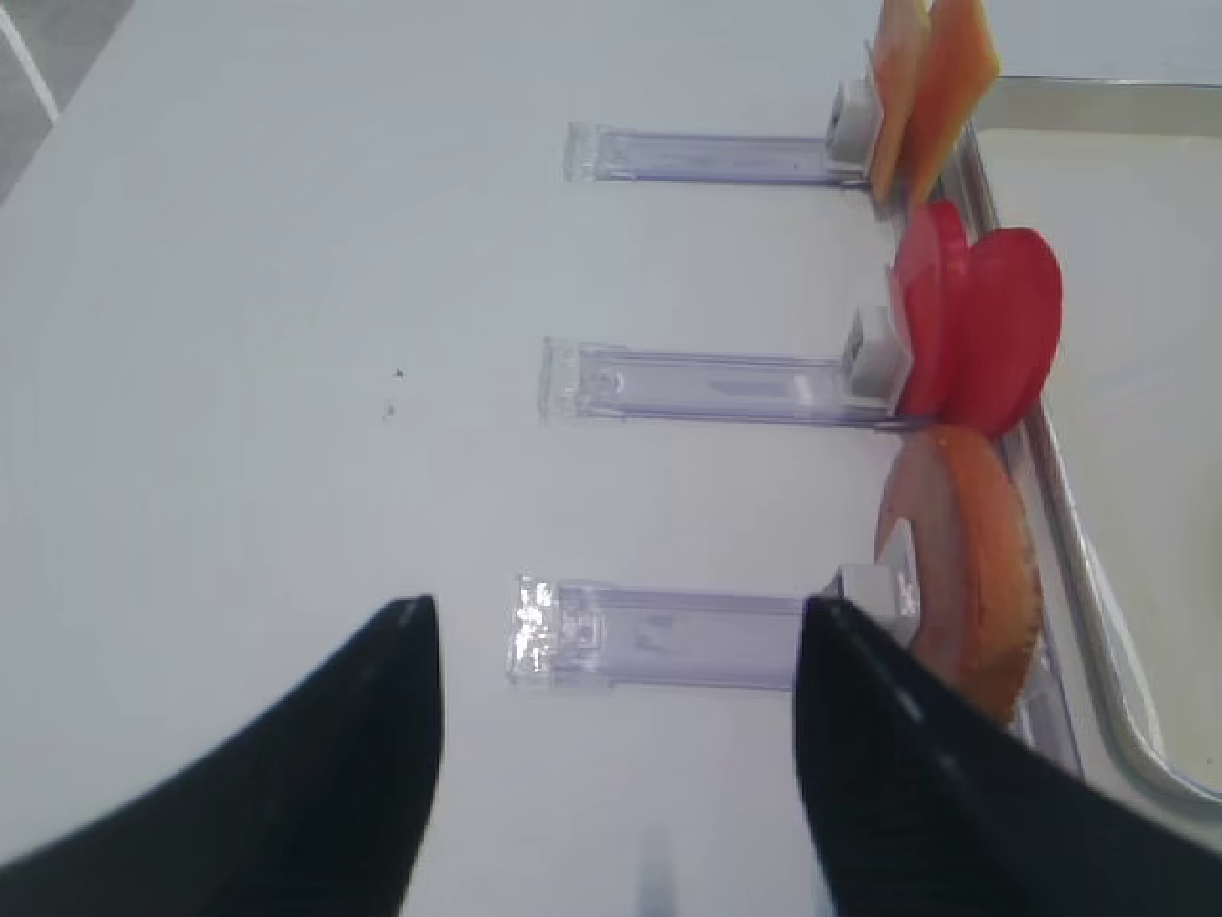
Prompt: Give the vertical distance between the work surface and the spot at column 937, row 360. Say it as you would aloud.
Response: six centimetres

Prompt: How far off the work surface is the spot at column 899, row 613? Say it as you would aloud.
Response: five centimetres

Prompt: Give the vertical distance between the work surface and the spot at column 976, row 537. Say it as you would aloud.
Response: ten centimetres

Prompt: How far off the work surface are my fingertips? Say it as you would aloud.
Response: twenty centimetres

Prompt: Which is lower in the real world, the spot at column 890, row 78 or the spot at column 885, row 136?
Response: the spot at column 885, row 136

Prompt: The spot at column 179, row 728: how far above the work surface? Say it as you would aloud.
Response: zero centimetres

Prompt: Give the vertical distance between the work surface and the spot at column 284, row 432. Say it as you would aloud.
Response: zero centimetres

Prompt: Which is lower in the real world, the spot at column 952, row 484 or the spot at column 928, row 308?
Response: the spot at column 928, row 308

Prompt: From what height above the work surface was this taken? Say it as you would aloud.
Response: thirty-one centimetres

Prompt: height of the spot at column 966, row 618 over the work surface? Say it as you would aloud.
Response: nine centimetres

